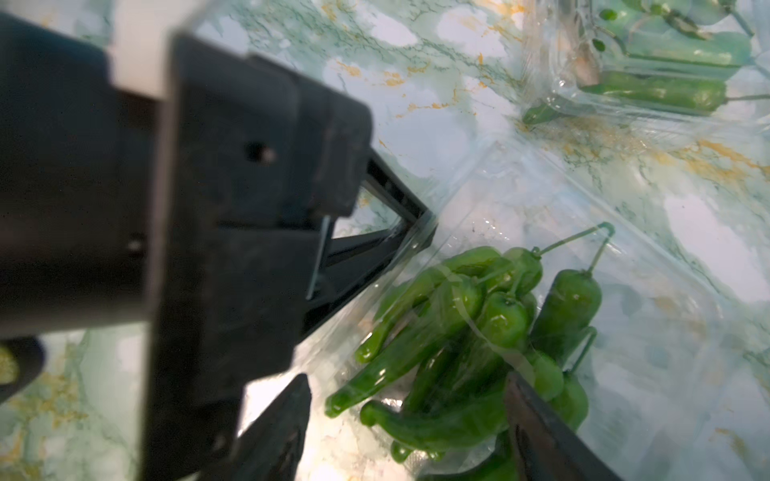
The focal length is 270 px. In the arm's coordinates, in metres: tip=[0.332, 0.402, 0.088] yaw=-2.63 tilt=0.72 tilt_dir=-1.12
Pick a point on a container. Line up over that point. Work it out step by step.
Container: pixel (625, 312)
Spot straight below the gripper: (395, 364)
Offset right in the picture ≈ 0.153 m
Offset up in the picture ≈ 0.025 m
Picture right, in the arm's axes = (cos(yaw), sin(yaw)) = (cos(-2.63), sin(-2.63)) = (-0.872, -0.490)
Picture up, in the arm's axes = (-sin(yaw), cos(yaw)) = (0.490, -0.872)
Move = offset right · picture right + offset up · picture up = 0.153 · (-0.872, -0.490) + 0.025 · (0.490, -0.872) = (-0.121, -0.097) m
Goal = tip + move = (0.332, 0.402) + (-0.121, -0.097) = (0.211, 0.305) m
Distance to move = √((-0.121)² + (-0.097)²) = 0.155 m
Lined up already (within 0.02 m)? 0.155 ≥ 0.02, so no
